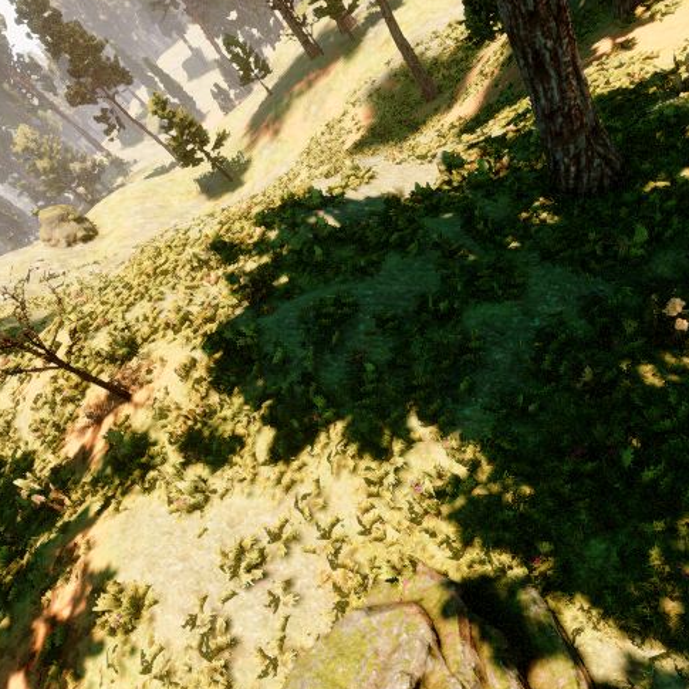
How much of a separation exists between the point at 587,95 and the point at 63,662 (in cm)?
1260

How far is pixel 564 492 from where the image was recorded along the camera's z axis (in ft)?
18.6

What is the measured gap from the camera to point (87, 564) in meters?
7.06

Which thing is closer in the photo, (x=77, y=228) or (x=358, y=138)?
(x=358, y=138)

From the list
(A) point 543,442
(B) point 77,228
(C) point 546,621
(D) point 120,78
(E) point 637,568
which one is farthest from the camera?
(D) point 120,78

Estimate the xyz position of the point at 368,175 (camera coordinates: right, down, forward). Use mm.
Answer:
(661, -4669, 13274)

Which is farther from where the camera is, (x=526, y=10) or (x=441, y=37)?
(x=441, y=37)

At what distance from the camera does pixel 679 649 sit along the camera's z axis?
14.3 feet

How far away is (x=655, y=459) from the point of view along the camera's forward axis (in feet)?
18.0

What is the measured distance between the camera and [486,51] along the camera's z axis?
1087 inches

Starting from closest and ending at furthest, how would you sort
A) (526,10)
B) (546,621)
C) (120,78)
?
1. (546,621)
2. (526,10)
3. (120,78)

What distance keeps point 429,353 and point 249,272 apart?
5675mm

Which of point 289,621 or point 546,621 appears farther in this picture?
point 289,621

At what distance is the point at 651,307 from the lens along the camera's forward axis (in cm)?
680

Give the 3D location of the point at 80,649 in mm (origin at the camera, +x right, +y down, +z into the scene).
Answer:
(-3904, 4513, 6231)

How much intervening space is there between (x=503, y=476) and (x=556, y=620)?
1.79 meters

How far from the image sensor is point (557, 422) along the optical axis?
21.4 feet

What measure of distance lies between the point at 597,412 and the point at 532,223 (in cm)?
480

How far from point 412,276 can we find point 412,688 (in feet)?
23.5

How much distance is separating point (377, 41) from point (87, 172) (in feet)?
197

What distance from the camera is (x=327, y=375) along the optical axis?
26.2ft

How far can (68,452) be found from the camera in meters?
9.93

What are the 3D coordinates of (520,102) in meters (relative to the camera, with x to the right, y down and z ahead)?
(6.31, -8.57, 17.38)
